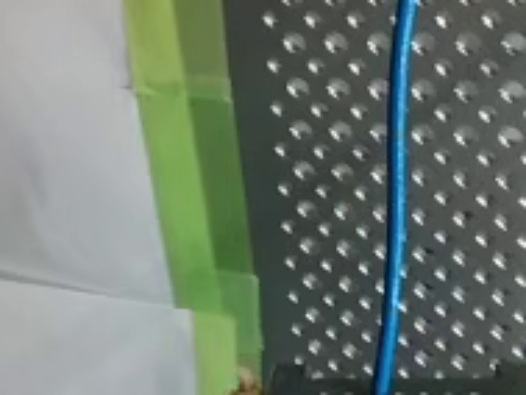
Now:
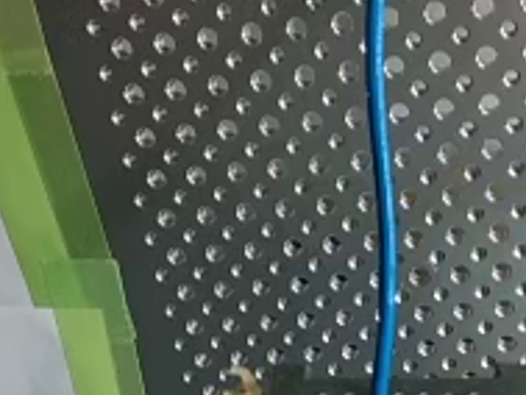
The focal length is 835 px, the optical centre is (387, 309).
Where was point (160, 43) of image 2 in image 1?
[334, 87]
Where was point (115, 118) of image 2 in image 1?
[279, 149]
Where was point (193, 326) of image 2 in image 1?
[316, 346]
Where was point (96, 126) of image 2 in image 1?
[260, 156]
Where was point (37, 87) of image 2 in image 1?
[213, 111]
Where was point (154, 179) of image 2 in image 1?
[305, 209]
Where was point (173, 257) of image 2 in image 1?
[310, 281]
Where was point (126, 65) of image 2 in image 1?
[298, 103]
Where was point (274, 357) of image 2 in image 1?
hidden
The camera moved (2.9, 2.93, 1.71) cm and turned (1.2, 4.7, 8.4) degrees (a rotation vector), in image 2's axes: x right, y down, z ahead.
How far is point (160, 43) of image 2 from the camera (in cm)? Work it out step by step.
Same point in image 1: (334, 87)
Lens distortion: small
Without the rotation = (334, 87) rotated by (-1.2, -4.7, -8.4) degrees = (235, 119)
Disparity in y = 119 - 43 = 76 px
Pixels from centre = 119 - 309 = -190 px
Depth = (focal length * move down - pixels from centre * move ahead) / disparity = (835 * 2.93 - (-190) * 1.71) / 76 = (2446.55 - (-324.9)) / 76 = 2771.45 / 76 = 36.5 cm
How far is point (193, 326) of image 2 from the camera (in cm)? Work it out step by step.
Same point in image 1: (316, 346)
Lens distortion: small
Without the rotation = (316, 346) rotated by (-1.2, -4.7, -8.4) degrees = (254, 379)
Disparity in x = 254 - 193 = 61 px
Pixels from centre = 254 - 387 = -133 px
Depth = (focal length * move right - pixels from centre * move ahead) / disparity = (835 * 2.9 - (-133) * 1.71) / 61 = (2421.5 - (-227.43)) / 61 = 2648.93 / 61 = 43.4 cm
